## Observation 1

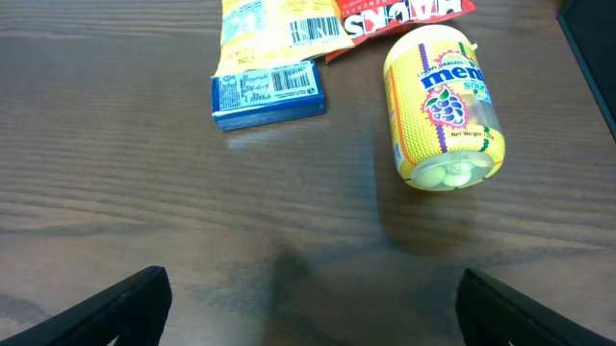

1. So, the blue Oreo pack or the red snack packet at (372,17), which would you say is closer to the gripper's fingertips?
the blue Oreo pack
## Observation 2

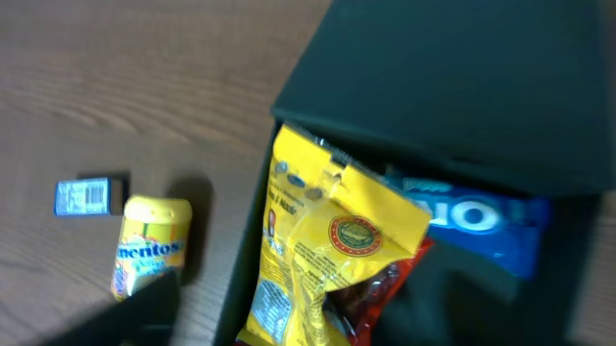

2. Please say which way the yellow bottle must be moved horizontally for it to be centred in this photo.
right
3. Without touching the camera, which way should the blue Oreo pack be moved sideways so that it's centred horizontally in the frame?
left
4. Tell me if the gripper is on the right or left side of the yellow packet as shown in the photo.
left
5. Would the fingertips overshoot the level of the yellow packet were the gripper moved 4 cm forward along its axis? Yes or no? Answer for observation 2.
no
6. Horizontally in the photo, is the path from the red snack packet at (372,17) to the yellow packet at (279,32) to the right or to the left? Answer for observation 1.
left
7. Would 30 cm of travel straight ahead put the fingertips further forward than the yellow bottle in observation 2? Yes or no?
yes
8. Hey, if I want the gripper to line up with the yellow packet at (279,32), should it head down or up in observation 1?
up
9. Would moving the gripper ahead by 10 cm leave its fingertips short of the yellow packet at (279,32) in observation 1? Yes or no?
yes
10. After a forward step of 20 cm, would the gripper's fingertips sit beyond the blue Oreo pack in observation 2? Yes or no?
yes
